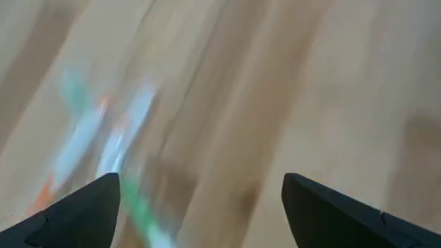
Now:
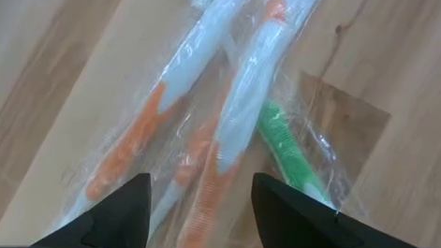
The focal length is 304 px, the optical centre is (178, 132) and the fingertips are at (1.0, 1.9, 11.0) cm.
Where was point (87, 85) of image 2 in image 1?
[0, 172]
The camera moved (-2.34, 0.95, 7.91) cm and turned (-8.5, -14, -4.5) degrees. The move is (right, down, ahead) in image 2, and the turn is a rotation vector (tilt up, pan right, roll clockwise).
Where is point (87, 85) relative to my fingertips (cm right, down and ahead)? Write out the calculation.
Same point in image 1: (0, 172)
Lens distortion: small
With the camera's turn undone = (0, 172) rotated by (8.5, 14, 4.5) degrees = (89, 115)
Disparity in y = 115 - 85 = 30 px
Pixels from centre = 115 - 132 = -17 px
Depth = (focal length × move down - pixels from centre × move ahead) / disparity = (304 × 0.95 - (-17) × 7.91) / 30 = (288.8 - (-134.47)) / 30 = 423.27 / 30 = 14.1 cm
Right of the camera = (x - centre x) × depth / focal length = (87 - 178) × 14.1 / 304 = -4.2 cm
Down from the camera = (y - centre y) × depth / focal length = (85 - 132) × 14.1 / 304 = -2.2 cm
Offset = (right, down, depth) - fingertips = (-4.2, -2.2, 14.1) - (1.0, 1.9, 11.0) = (-5.2, -4.1, 3.1) cm
Between the fingers? no
